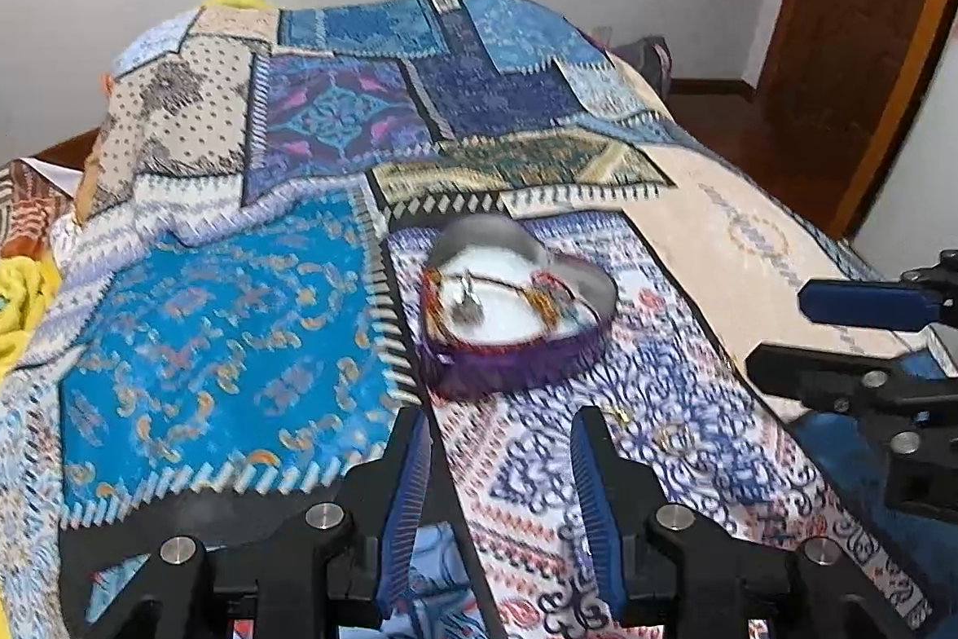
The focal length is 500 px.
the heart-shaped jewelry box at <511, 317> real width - 9.4 centimetres.
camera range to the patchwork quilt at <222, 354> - 23.4 centimetres.
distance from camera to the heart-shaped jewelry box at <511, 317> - 24.0 centimetres.
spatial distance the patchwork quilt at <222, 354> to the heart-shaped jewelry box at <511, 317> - 15.4 centimetres.
